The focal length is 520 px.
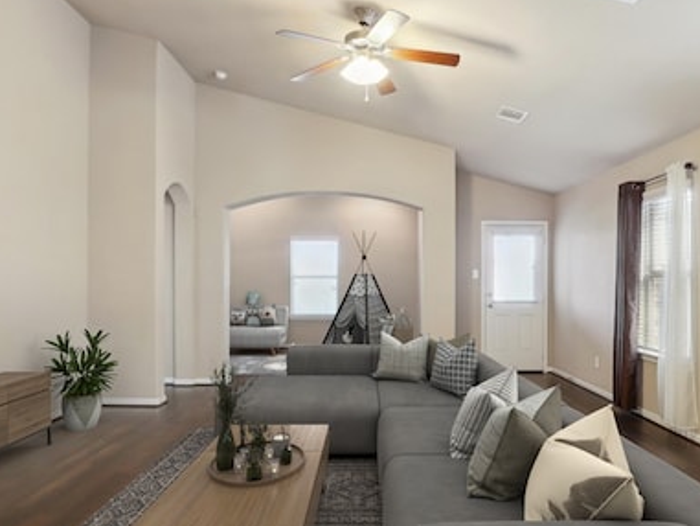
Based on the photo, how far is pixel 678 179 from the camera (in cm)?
411

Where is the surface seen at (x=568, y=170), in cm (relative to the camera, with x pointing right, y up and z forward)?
(250, 105, 592)

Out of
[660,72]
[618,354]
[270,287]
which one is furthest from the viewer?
[270,287]

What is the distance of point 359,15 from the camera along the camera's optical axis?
12.6ft

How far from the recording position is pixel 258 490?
7.11ft

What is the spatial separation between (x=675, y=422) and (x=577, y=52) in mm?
2971

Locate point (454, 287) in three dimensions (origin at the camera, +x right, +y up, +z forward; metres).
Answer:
(1.32, -0.32, 6.47)

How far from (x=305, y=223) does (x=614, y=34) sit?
6779mm

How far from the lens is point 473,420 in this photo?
2338 mm

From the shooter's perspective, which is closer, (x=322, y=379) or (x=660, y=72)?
(x=660, y=72)

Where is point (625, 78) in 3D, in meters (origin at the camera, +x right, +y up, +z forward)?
(1.88, 1.25, 3.55)

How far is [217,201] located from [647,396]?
5049 millimetres

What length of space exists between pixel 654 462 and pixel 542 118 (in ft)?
11.8

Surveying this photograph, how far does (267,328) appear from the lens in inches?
345

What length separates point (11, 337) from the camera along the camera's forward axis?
4191 mm

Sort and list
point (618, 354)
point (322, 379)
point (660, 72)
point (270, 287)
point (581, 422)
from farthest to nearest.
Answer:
point (270, 287) → point (618, 354) → point (322, 379) → point (660, 72) → point (581, 422)

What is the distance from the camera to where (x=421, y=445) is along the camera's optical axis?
8.26 ft

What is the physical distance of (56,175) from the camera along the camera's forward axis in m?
4.79

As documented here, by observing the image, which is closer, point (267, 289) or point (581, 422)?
point (581, 422)

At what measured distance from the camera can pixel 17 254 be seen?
14.1 ft

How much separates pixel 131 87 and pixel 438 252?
3832mm

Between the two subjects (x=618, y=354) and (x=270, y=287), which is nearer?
(x=618, y=354)

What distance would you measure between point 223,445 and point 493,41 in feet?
10.1
